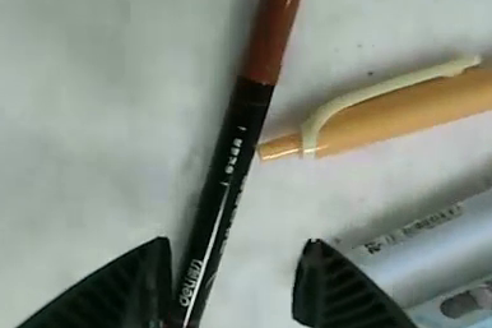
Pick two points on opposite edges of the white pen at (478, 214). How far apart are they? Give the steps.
True size: about 1.4 cm
Edge pixels: (471, 198), (490, 242)
Apparent size = sqrt((490 - 471)^2 + (242 - 198)^2) = 48 px
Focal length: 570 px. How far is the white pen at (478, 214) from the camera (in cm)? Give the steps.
Depth = focal length * true size / apparent size = 570 * 1.4 / 48 = 16.6 cm
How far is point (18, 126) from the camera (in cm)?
15.7
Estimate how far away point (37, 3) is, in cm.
14.6
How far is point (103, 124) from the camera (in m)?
0.16
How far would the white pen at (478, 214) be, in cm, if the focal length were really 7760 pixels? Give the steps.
Depth = focal length * true size / apparent size = 7760 * 1.4 / 48 = 226.3 cm
